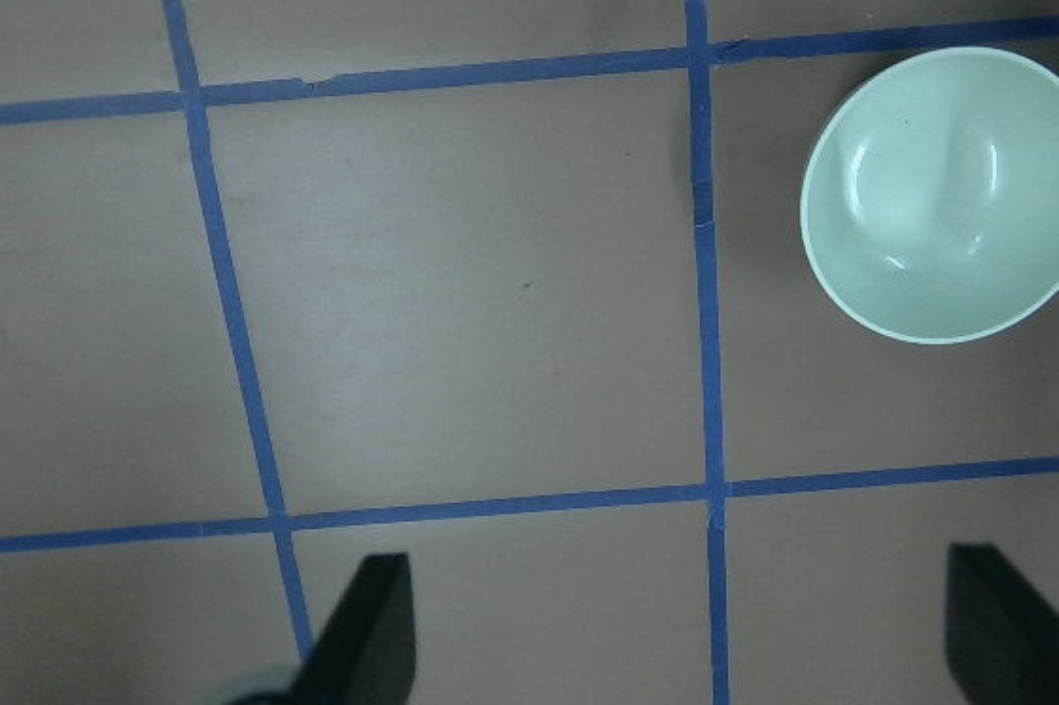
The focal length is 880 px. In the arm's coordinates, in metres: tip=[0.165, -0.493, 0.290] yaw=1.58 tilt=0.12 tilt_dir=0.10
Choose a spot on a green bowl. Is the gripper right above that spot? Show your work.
Green bowl: pixel (955, 176)
Going straight down, the gripper lands at: (626, 233)
Offset right in the picture ≈ 0.164 m
Offset up in the picture ≈ 0.026 m
Picture right, in the arm's axes = (cos(yaw), sin(yaw)) = (cos(1.58), sin(1.58)) = (-0.009, 1.000)
Picture up, in the arm's axes = (-sin(yaw), cos(yaw)) = (-1.000, -0.009)
Move = offset right * picture right + offset up * picture up = 0.164 * (-0.009, 1.000) + 0.026 * (-1.000, -0.009) = (-0.027, 0.164) m
Goal = tip + move = (0.165, -0.493) + (-0.027, 0.164) = (0.138, -0.329) m
Distance to move = sqrt((-0.027)^2 + 0.164^2) = 0.166 m
Lined up (within 0.02 m)? 0.166 >= 0.02, so no
